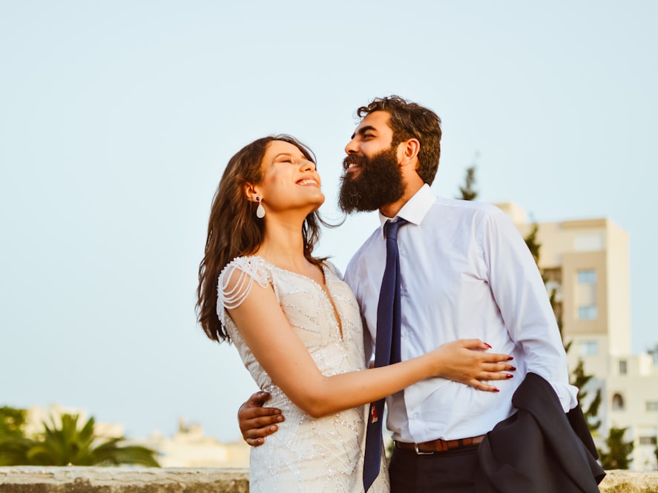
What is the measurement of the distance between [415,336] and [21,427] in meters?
65.6

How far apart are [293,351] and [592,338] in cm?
6593

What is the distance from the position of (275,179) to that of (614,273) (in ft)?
219

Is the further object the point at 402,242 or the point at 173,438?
the point at 173,438

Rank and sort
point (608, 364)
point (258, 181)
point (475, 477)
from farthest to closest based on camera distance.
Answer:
point (608, 364) → point (258, 181) → point (475, 477)

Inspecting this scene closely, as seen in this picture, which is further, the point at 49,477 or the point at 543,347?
the point at 49,477

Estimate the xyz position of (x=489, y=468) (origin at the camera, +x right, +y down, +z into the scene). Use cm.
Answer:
(54, 75, 297)

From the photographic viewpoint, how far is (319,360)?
3.39 m

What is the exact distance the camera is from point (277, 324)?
3.27 m

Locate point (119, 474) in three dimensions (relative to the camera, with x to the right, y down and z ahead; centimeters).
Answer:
(-104, 114, 437)

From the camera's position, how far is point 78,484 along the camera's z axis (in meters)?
4.33

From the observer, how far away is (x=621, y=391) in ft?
200

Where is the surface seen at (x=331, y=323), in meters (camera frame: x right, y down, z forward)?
(0.01, 0.31, 3.48)

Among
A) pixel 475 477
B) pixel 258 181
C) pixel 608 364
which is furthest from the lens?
pixel 608 364

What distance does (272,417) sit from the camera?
3363 millimetres

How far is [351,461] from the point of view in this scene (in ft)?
11.0

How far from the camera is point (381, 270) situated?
12.0ft

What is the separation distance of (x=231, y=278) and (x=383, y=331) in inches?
24.4

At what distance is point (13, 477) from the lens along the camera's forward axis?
432 cm

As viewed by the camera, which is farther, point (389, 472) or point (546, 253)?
point (546, 253)

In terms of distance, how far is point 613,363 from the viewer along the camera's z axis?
2482 inches

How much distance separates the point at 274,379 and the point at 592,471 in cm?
118

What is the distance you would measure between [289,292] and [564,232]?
67008mm
